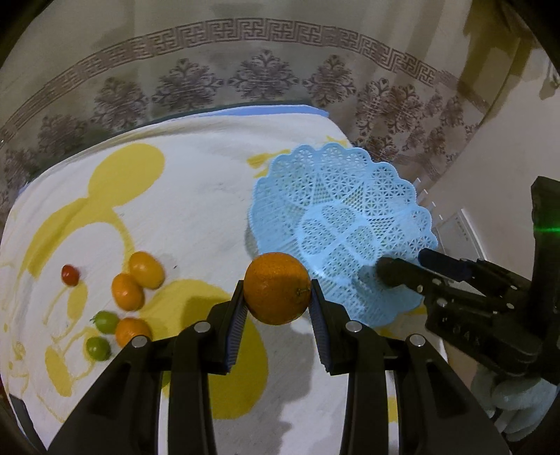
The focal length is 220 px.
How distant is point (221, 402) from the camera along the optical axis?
0.158 m

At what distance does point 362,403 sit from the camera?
4.0cm

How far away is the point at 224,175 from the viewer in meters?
0.277

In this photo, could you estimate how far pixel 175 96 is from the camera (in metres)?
0.332

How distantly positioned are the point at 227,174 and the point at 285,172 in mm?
85

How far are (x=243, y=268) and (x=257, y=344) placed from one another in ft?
0.267

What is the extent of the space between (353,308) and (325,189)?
15.2 cm

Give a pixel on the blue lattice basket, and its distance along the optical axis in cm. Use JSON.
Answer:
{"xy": [350, 196], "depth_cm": 27.6}

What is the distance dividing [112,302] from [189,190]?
0.176 meters

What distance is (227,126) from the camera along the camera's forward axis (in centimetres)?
31.6

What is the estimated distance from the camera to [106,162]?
0.276m

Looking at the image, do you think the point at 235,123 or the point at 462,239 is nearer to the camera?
the point at 235,123

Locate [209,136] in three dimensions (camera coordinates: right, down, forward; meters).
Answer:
(-0.112, -0.153, 0.312)

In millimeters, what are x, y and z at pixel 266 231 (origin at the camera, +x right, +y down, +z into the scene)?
(-11, 1, 204)

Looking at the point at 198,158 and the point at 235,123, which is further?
the point at 235,123

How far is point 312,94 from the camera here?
41.2 centimetres

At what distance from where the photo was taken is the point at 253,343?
7.52 inches

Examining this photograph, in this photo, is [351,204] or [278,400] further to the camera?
[351,204]
